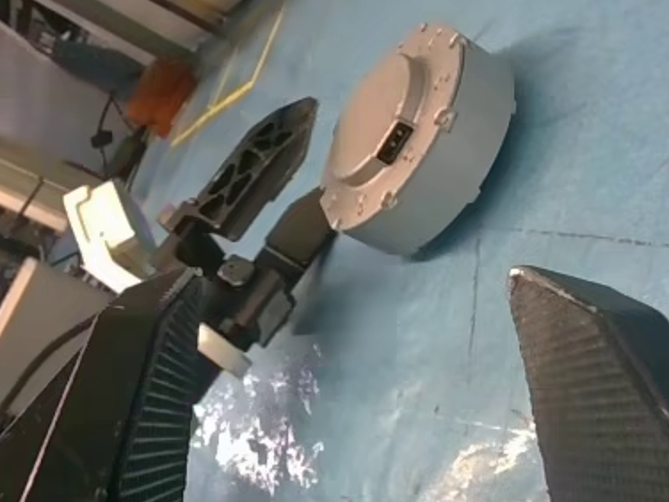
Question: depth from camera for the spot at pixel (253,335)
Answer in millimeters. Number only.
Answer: 328

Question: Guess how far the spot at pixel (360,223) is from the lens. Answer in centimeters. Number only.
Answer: 27.0

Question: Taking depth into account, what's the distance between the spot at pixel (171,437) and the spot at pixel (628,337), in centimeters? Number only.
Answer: 5.2

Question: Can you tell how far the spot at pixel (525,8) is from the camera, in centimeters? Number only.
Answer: 30.9

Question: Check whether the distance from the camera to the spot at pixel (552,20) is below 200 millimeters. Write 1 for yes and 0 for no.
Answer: 0

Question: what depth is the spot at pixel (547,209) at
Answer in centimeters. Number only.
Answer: 24.5

